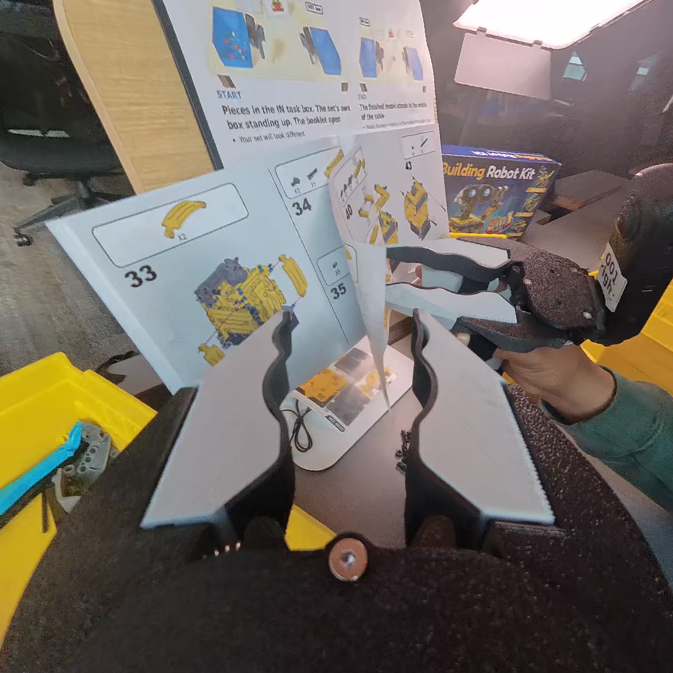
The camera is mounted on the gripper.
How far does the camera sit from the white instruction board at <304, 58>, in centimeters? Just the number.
22.3
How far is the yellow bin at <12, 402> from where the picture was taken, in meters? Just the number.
0.280
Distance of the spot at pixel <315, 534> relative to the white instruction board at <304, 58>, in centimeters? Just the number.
30.8
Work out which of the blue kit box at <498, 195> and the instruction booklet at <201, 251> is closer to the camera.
instruction booklet
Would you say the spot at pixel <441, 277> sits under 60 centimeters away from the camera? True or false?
True.
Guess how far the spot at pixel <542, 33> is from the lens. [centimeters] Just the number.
51.5
